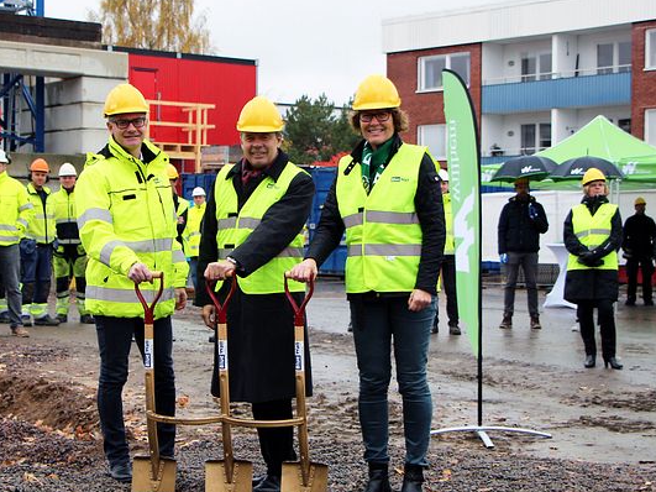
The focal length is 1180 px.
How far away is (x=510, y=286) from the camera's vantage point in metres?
17.1

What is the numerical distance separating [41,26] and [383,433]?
19.8m

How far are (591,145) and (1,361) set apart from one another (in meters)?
13.8

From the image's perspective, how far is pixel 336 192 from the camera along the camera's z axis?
6711 mm

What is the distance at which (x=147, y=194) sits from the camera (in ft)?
22.6

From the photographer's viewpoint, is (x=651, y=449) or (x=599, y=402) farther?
(x=599, y=402)

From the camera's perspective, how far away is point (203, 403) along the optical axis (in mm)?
9927

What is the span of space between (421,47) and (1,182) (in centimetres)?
3946

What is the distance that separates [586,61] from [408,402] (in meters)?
45.8

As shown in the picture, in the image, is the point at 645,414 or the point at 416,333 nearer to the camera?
the point at 416,333

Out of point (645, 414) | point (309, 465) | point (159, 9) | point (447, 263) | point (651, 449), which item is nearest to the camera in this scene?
point (309, 465)

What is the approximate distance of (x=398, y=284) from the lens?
6.36 metres

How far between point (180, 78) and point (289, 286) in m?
32.3

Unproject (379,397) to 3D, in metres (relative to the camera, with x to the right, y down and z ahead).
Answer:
(0.28, 0.82, 6.45)

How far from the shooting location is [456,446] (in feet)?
27.2

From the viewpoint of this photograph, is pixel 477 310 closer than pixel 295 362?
No

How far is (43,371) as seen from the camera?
11.7 m

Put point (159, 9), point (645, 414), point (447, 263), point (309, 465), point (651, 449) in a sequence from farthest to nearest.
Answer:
1. point (159, 9)
2. point (447, 263)
3. point (645, 414)
4. point (651, 449)
5. point (309, 465)

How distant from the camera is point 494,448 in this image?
8251 millimetres

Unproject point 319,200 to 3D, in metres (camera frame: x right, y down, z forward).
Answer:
(-0.21, -1.09, 28.52)

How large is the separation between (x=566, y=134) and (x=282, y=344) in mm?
46193

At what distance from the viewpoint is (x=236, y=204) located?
666 centimetres

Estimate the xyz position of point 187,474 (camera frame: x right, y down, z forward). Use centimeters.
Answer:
(-83, 135, 695)
